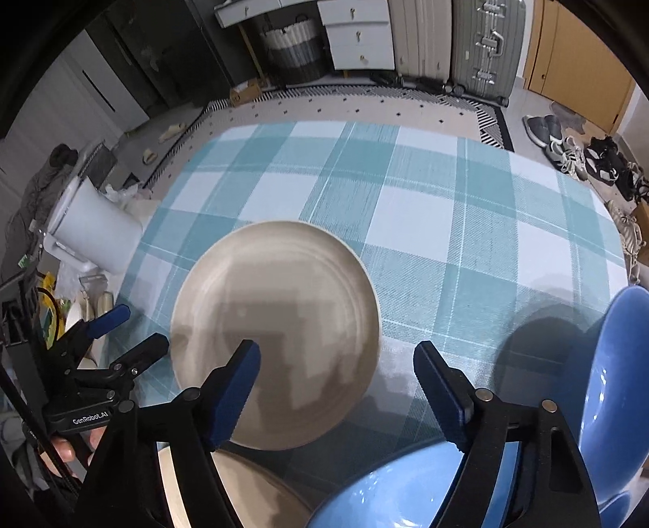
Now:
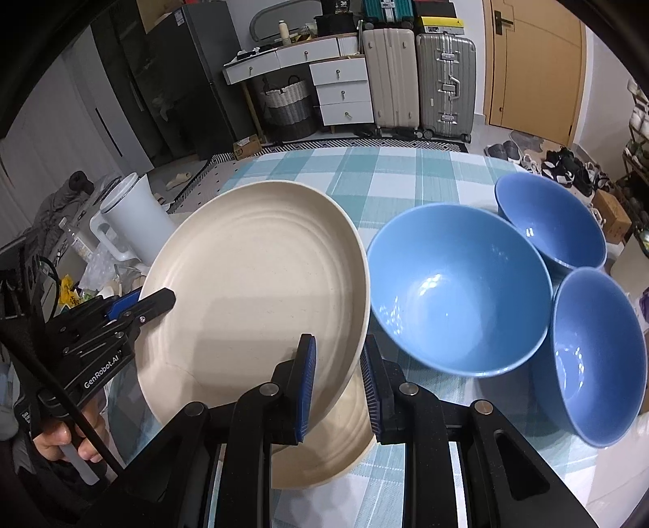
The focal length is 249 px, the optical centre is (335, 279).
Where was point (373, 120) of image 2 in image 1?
[394, 67]
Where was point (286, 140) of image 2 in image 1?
[290, 84]
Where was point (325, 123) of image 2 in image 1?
[337, 67]
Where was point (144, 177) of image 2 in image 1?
[86, 180]
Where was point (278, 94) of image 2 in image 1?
[279, 34]
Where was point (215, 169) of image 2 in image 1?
[209, 118]
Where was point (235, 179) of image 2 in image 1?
[183, 175]
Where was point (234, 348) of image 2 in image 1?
out of view
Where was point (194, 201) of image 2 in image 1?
[184, 158]
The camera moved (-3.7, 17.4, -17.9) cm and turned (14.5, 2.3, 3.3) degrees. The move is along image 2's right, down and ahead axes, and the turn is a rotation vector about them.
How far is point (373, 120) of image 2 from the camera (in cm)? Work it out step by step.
Same point in image 1: (394, 67)
Lens distortion: too large to triangulate
Depth: about 158.3 cm
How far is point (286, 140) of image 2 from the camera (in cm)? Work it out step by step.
Same point in image 1: (290, 84)
Lens distortion: too large to triangulate
Depth: about 185.1 cm
